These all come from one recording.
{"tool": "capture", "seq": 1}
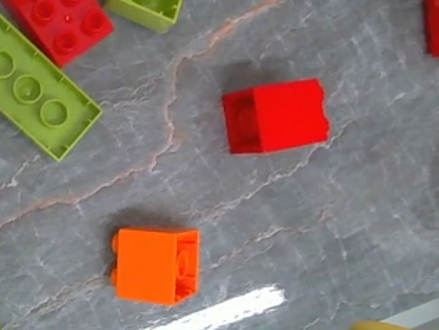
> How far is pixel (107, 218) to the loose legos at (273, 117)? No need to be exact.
About 93 millimetres
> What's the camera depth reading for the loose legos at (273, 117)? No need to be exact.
About 263 millimetres
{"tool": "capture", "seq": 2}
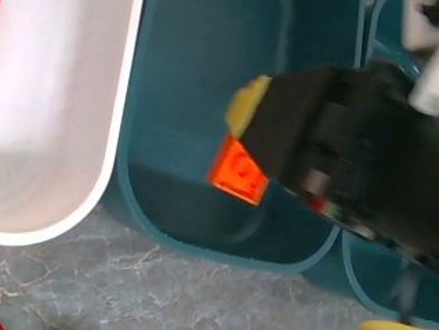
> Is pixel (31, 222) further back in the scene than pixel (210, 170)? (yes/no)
No
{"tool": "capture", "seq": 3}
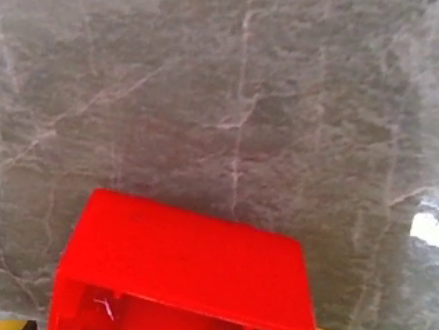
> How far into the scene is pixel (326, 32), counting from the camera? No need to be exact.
About 73 millimetres
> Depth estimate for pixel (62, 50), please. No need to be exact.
About 74 millimetres
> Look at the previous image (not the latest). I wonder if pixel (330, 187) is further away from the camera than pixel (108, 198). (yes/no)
No
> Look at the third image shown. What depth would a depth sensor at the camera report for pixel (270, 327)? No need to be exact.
About 67 millimetres
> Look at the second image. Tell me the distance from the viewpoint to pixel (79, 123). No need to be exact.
About 296 millimetres
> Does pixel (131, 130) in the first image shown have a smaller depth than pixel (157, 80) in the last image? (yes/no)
No
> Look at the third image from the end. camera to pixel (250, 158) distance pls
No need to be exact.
About 294 millimetres
